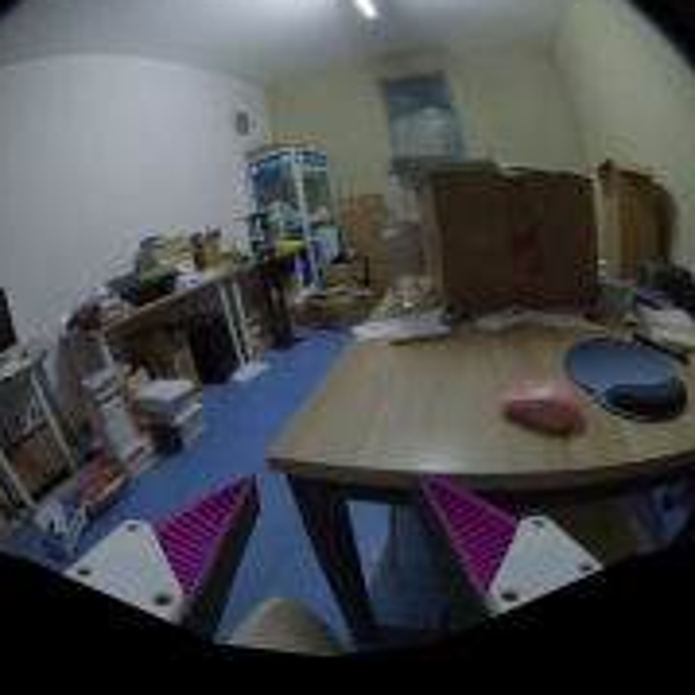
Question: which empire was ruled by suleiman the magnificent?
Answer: the ottoman empire

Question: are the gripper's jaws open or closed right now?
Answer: they're open, with a wide gap between them.

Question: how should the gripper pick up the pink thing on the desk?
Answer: gently, by its sides

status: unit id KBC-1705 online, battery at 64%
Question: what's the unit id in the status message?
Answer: KBC-1705

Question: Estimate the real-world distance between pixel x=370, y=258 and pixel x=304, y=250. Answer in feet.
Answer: 2.4 feet

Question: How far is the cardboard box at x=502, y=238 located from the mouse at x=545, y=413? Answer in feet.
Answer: 1.5 feet

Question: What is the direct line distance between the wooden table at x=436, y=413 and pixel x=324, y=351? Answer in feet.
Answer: 7.4 feet

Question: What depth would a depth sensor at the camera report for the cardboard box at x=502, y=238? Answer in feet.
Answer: 2.2 feet

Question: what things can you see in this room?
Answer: there's a desk with a pink mouse, a mouse pad and a big cardboard box, plus shelves, stacks of papers and a cluttered table along the wall.

